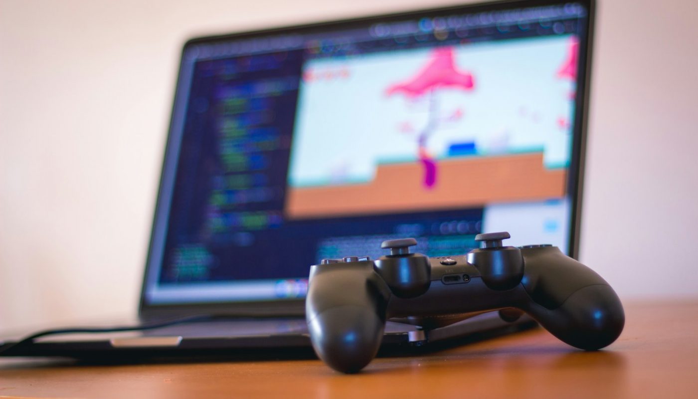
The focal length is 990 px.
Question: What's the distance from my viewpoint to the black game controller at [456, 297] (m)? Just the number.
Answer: 0.516

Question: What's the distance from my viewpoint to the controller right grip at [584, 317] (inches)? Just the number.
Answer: 19.7

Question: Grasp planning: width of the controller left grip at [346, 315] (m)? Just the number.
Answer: 0.039

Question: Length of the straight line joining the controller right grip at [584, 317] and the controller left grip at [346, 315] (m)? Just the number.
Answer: 0.122

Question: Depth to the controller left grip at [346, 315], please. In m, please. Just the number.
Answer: 0.478

